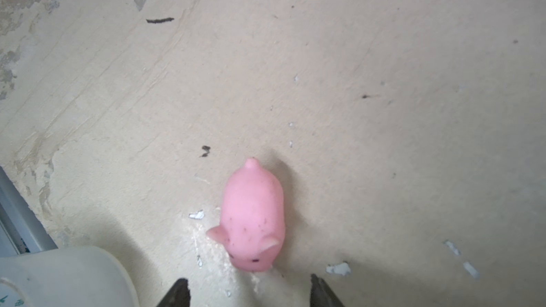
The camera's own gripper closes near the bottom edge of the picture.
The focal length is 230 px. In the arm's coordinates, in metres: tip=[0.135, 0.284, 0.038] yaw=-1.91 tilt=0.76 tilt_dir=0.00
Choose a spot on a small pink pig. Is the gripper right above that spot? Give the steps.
Small pink pig: at (254, 218)
Spot straight below the gripper: (263, 279)
Error right in the image ≈ 0.003 m
Error up in the image ≈ 0.029 m
Image right, in the arm's axes = (cos(yaw), sin(yaw)) = (cos(-1.91), sin(-1.91)) = (-0.333, -0.943)
Image up, in the arm's axes = (-sin(yaw), cos(yaw)) = (0.943, -0.333)
Move = error right × image right + error up × image up = 0.003 × (-0.333, -0.943) + 0.029 × (0.943, -0.333) = (0.026, -0.012) m
Goal = tip + move = (0.135, 0.284) + (0.026, -0.012) = (0.161, 0.272) m
Length of the move = √(0.026² + (-0.012)²) = 0.029 m
Lined up (within 0.02 m)? 0.029 ≥ 0.02, so no
